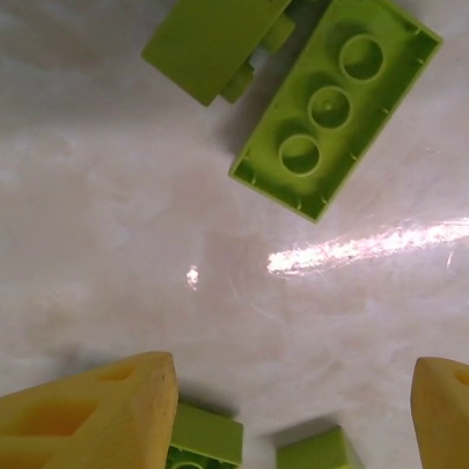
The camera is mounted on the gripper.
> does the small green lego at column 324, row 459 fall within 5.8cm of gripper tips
No
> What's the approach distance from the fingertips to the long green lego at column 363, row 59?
About 63mm
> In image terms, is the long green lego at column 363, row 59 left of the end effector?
No
